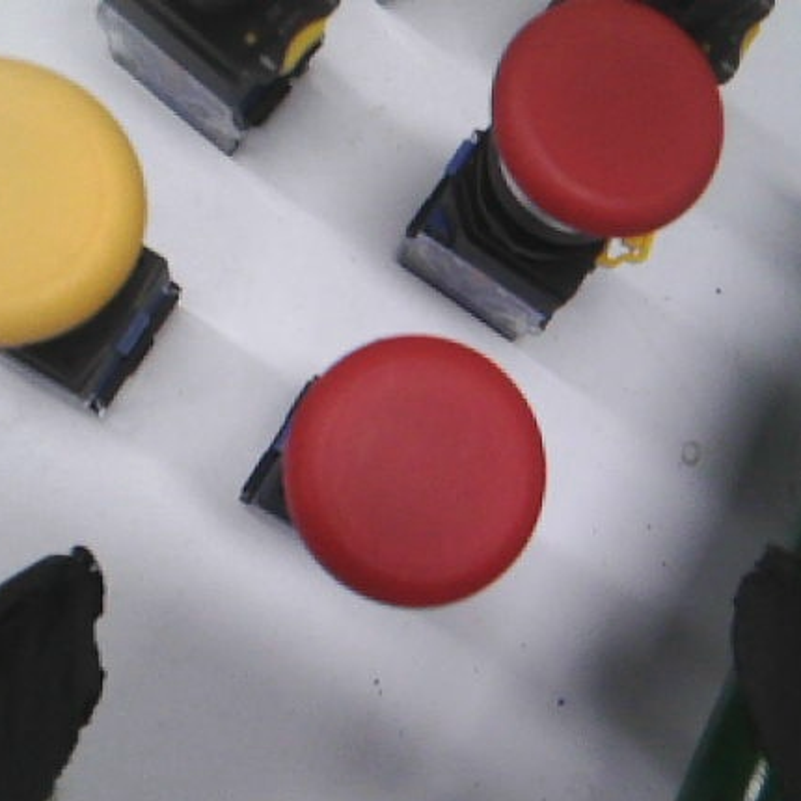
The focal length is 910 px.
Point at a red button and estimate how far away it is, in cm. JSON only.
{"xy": [416, 464], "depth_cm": 12.8}
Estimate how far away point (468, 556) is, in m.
0.128
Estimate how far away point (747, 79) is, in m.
0.240
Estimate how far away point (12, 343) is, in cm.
12.1
